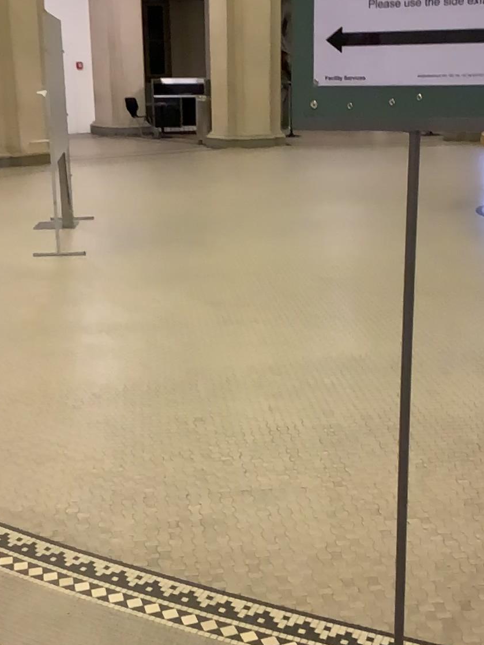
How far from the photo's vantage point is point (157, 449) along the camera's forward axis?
12.4 ft

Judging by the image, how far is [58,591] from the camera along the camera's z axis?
2785 mm

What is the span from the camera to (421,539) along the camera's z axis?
3041 millimetres

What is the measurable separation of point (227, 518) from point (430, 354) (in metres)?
2.03

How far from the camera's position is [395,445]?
7.87 feet

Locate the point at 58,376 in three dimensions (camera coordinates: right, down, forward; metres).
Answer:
(-0.92, 0.27, 4.60)

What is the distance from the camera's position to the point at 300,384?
4439 mm

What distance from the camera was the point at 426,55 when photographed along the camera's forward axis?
5.63ft

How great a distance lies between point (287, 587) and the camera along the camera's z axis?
2.80 m

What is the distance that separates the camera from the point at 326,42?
177 centimetres

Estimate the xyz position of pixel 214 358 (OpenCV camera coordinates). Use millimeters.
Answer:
(-145, 188, 4789)

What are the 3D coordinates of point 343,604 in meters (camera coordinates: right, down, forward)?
(0.30, 0.83, 2.71)

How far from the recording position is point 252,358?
15.7 ft
